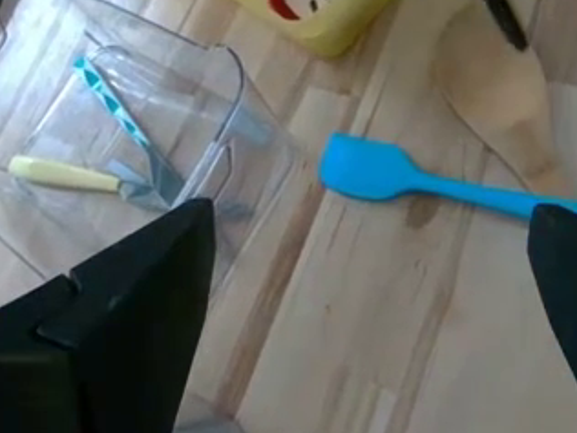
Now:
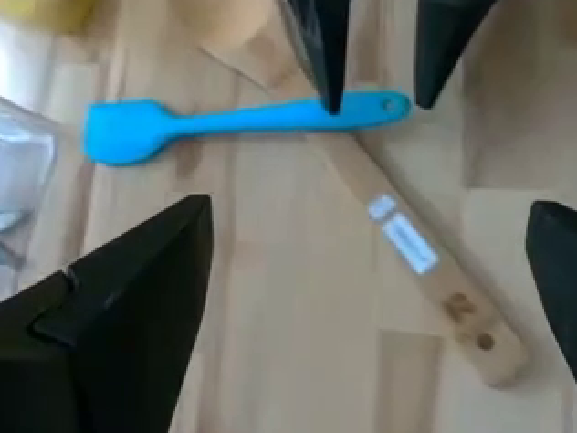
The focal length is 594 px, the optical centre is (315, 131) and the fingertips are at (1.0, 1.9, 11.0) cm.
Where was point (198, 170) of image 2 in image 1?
[428, 226]
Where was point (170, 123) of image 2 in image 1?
[412, 174]
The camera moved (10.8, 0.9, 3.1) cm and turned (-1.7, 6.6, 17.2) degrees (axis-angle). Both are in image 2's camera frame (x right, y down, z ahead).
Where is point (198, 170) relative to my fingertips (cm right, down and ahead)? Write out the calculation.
In image 1: (428, 226)
Lens distortion: small
With the camera's turn undone = (428, 226) rotated by (1.7, -6.6, -17.2) degrees = (379, 180)
Parallax in x = 379 - 198 = 181 px
Pixels from centre = 379 - 315 = 64 px
Depth = (focal length * move right - pixels from centre * move ahead) / parallax = (594 * 10.8 - 64 * 3.1) / 181 = (6415.2 - 198.4) / 181 = 6216.8 / 181 = 34.3 cm
Right of the camera = (x - centre x) * depth / focal length = (198 - 315) * 34.3 / 594 = -6.8 cm
Down from the camera = (y - centre y) * depth / focal length = (170 - 131) * 34.3 / 594 = 2.3 cm
From the fingertips = (right, down, depth) - fingertips = (-6.8, 2.3, 34.3) - (1.0, 1.9, 11.0) = (-7.8, 0.4, 23.3) cm
Would the fingertips close on that exact spot? no
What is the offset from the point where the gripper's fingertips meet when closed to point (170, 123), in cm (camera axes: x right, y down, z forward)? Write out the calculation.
In image 1: (412, 174)
Lens distortion: small
With the camera's turn undone = (412, 174) rotated by (1.7, -6.6, -17.2) degrees = (349, 136)
Parallax in x = 349 - 170 = 179 px
Pixels from centre = 349 - 315 = 34 px
Depth = (focal length * move right - pixels from centre * move ahead) / parallax = (594 * 10.8 - 34 * 3.1) / 179 = (6415.2 - 105.4) / 179 = 6309.8 / 179 = 35.3 cm
Right of the camera = (x - centre x) * depth / focal length = (170 - 315) * 35.3 / 594 = -8.6 cm
Down from the camera = (y - centre y) * depth / focal length = (123 - 131) * 35.3 / 594 = -0.5 cm
From the fingertips = (right, down, depth) - fingertips = (-8.6, -0.5, 35.3) - (1.0, 1.9, 11.0) = (-9.6, -2.4, 24.3) cm
Would the fingertips close on that exact spot? no
